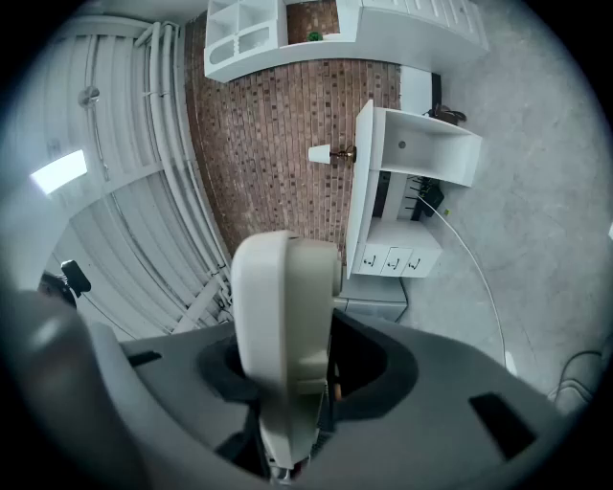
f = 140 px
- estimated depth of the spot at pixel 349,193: 130.8 centimetres.
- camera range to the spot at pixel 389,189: 106.3 centimetres.
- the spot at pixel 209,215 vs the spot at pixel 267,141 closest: The spot at pixel 267,141.
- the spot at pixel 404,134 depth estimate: 81.6 centimetres.
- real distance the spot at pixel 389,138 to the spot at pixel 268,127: 101.8 centimetres.
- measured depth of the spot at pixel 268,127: 107.7 centimetres.
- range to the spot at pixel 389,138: 86.7 centimetres.
